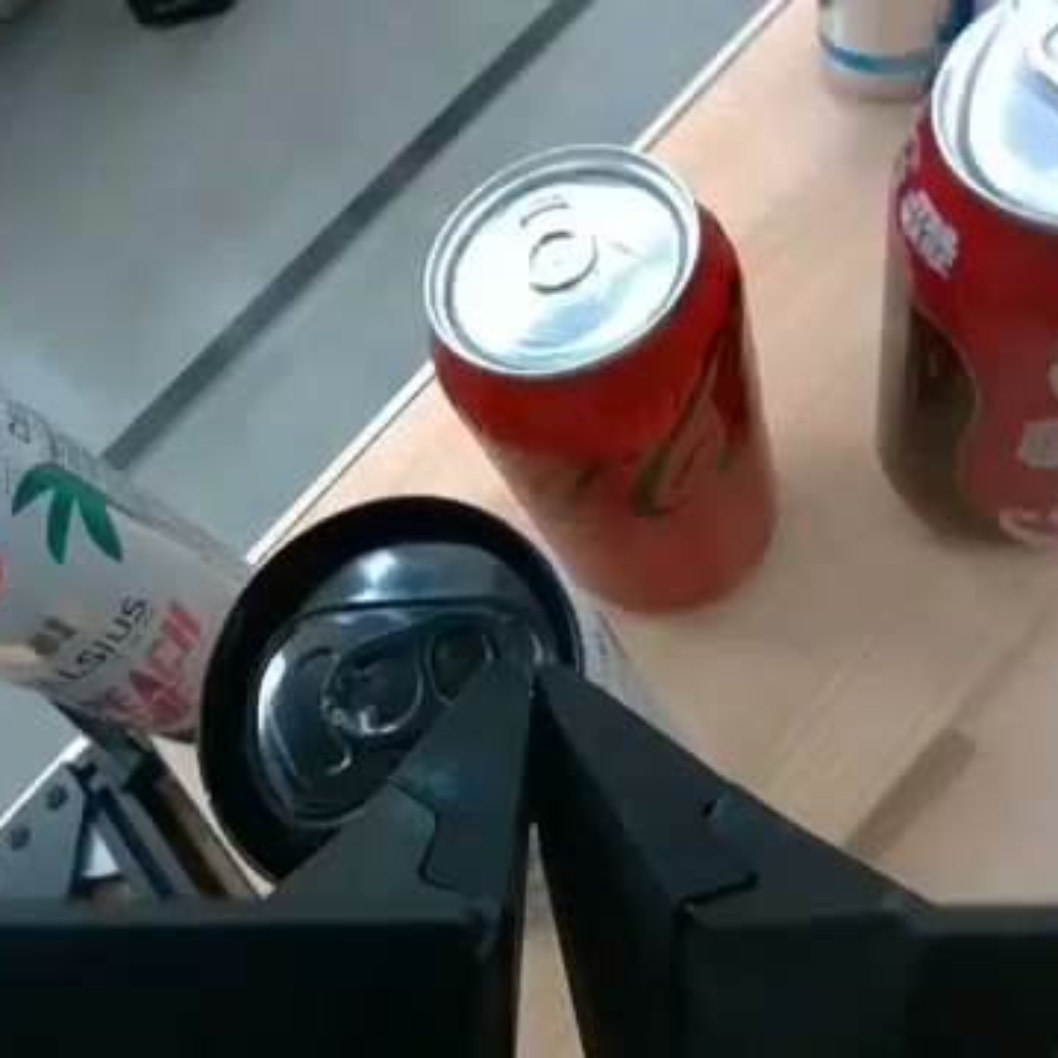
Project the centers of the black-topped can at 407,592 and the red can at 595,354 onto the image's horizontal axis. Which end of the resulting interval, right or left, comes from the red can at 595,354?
right

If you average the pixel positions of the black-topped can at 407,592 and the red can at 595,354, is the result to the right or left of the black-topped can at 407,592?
right

